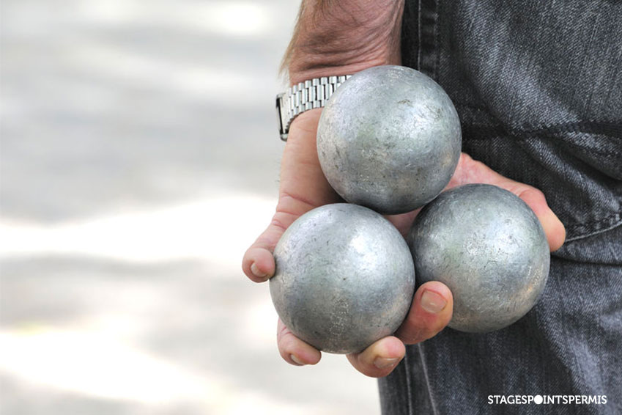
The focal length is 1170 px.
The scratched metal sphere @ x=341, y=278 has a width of 0.07 m.
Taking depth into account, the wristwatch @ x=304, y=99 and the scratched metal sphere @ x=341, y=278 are 0.15 m apart.
